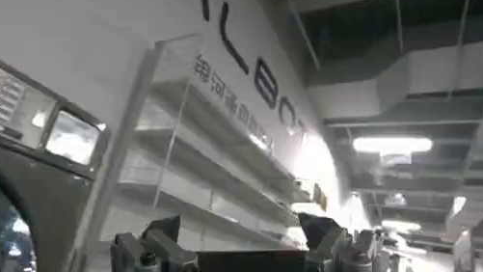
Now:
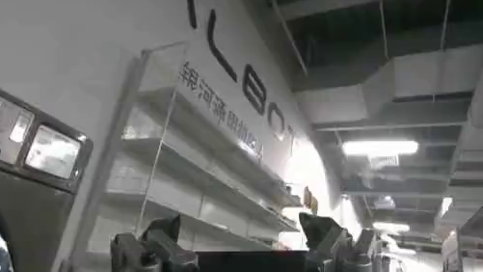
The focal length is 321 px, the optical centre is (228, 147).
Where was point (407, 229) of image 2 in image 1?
[417, 227]
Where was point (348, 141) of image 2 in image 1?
[359, 137]
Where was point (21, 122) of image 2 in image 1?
[43, 107]
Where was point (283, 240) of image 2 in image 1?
[293, 235]
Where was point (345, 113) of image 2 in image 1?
[357, 108]
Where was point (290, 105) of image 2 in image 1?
[302, 100]
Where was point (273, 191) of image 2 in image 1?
[283, 186]
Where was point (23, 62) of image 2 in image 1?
[39, 51]
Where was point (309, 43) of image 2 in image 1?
[323, 37]
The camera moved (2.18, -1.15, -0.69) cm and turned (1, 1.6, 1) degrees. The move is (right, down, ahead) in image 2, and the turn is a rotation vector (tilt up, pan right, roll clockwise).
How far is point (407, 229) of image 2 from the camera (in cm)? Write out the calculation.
Match in image 1: (417, 227)
Lens distortion: small
With the camera's turn undone = (417, 227) rotated by (-1, -1.6, -1) degrees = (407, 228)
Parallax in y = 228 - 229 = -1 px, too small to triangulate
Estimated depth ≈ 800.2 cm
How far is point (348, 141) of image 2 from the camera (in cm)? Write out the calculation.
Match in image 1: (359, 137)
Lens distortion: small
With the camera's turn undone = (359, 137) rotated by (-1, -1.6, -1) degrees = (348, 141)
Parallax in x = 348 - 348 = 0 px, too small to triangulate
Estimated depth ≈ 646.5 cm
